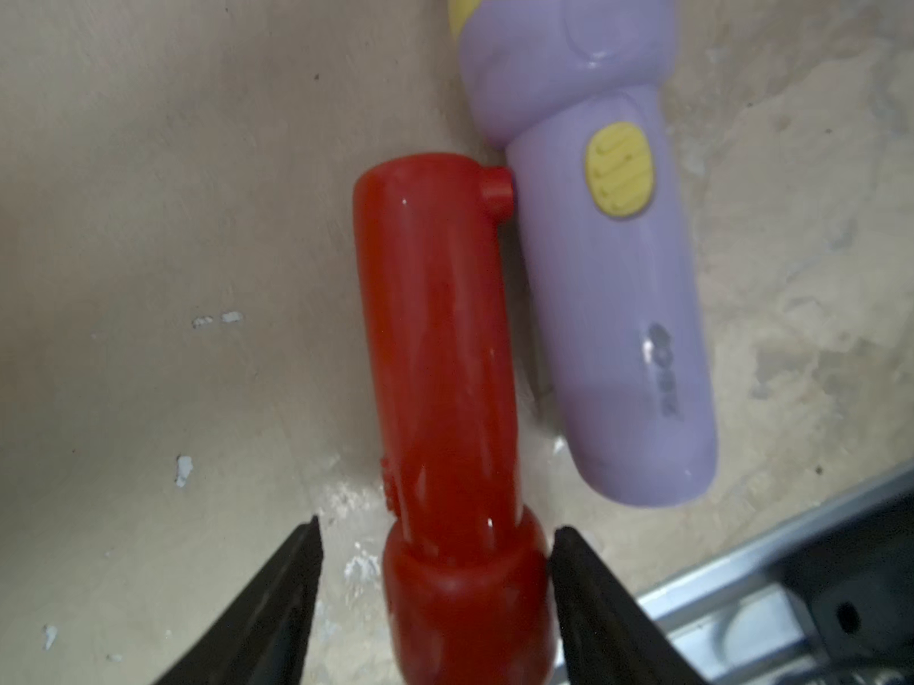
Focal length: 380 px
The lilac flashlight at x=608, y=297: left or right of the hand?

right

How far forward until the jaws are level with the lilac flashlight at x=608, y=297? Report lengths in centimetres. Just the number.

1.6

